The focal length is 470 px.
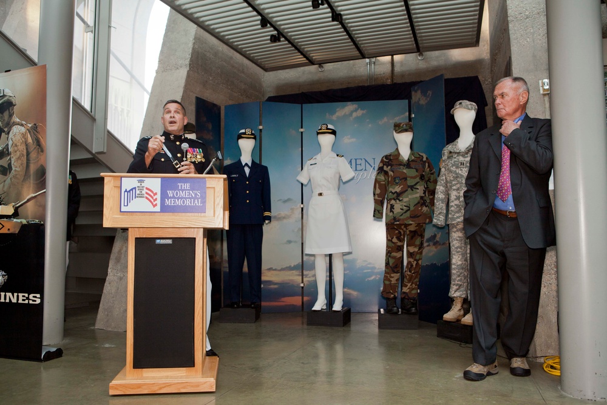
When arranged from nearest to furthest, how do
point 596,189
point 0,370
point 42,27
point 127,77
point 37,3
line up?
point 596,189 < point 0,370 < point 42,27 < point 37,3 < point 127,77

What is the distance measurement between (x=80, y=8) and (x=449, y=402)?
5457 millimetres

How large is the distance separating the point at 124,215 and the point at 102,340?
6.37ft

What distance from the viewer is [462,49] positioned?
24.2ft

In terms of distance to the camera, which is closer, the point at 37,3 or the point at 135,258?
the point at 135,258

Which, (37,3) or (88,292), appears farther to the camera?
(88,292)

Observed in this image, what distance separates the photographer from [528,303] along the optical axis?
2734 mm

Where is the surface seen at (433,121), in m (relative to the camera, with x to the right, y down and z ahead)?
(1.36, -0.84, 4.89)

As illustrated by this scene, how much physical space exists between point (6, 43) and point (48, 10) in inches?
37.6

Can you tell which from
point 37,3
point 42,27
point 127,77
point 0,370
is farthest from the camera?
point 127,77

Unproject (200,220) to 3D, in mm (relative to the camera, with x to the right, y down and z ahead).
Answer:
(-562, 96, 2564)

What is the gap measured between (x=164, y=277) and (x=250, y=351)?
48.0 inches

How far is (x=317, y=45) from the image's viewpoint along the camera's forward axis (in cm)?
684

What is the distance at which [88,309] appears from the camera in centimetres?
583

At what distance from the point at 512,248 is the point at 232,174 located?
11.0ft

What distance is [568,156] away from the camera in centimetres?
253

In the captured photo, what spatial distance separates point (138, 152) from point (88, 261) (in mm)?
4198

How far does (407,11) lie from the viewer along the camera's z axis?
5758 mm

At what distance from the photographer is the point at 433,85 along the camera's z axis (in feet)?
15.8

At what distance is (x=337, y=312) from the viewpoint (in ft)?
15.3

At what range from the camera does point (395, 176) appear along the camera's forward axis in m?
4.69

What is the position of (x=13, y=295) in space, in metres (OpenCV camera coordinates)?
(-2.04, 0.65, 3.29)
